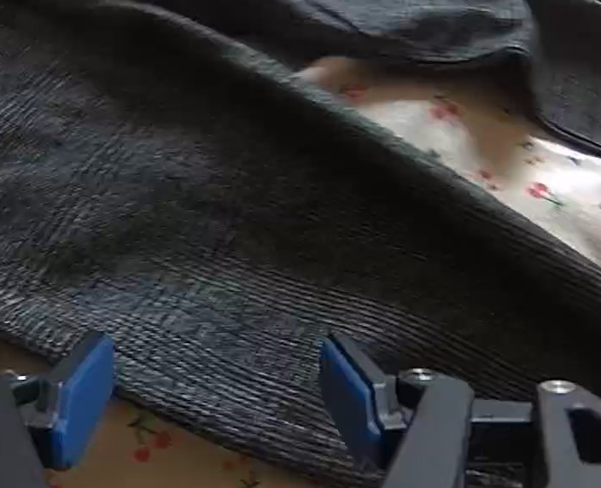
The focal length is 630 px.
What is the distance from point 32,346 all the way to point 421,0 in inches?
10.26

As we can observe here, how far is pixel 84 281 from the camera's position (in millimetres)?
224

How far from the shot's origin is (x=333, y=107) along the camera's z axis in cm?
25.4

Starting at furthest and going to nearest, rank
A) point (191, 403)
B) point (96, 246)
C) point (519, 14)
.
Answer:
point (519, 14)
point (96, 246)
point (191, 403)

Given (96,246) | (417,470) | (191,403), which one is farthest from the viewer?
(96,246)

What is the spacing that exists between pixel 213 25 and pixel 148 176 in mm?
95

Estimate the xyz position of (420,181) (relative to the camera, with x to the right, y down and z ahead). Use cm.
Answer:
(4.6, -2.4, 24.2)

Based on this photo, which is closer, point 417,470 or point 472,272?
point 417,470

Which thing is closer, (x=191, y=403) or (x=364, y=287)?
(x=191, y=403)

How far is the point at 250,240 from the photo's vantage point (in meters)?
0.245

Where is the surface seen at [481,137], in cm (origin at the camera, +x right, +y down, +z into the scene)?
(8.8, -4.9, 29.4)

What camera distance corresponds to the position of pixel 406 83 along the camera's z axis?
0.304 meters

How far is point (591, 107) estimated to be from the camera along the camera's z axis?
0.327 meters

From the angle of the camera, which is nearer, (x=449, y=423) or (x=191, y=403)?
(x=449, y=423)

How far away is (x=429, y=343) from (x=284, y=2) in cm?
17.4

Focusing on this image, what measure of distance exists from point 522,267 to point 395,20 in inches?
5.77

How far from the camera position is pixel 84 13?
0.293 metres

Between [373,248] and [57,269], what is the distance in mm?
120

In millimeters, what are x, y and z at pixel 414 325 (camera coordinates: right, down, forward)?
(42, 30, 230)

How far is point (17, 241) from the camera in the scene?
22.8 cm

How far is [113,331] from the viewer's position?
0.213m

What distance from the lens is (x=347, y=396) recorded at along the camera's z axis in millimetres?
110

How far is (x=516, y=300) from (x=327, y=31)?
153 millimetres
